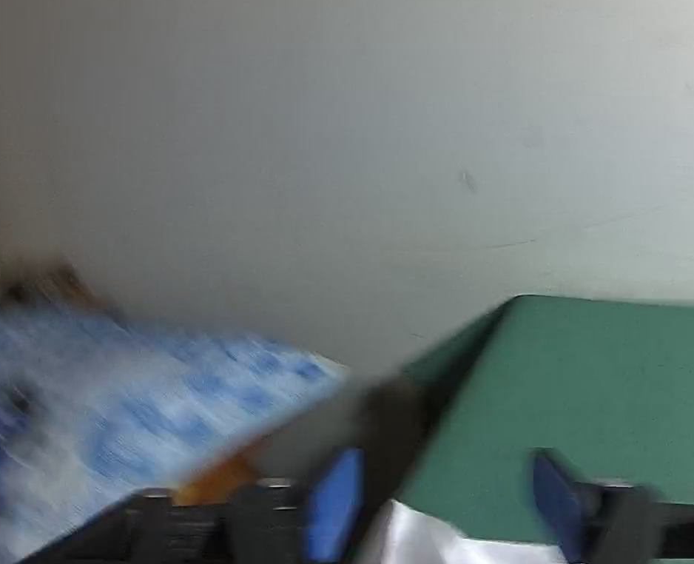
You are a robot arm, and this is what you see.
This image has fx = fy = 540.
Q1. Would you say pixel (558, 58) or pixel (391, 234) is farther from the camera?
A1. My answer is pixel (391, 234).

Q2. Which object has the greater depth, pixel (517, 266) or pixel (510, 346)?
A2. It's pixel (517, 266).

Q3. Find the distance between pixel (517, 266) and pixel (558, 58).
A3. 0.143 m or so.

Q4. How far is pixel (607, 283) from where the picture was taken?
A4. It's 0.324 m away.

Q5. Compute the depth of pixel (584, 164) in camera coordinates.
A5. The camera is 0.296 m from pixel (584, 164).

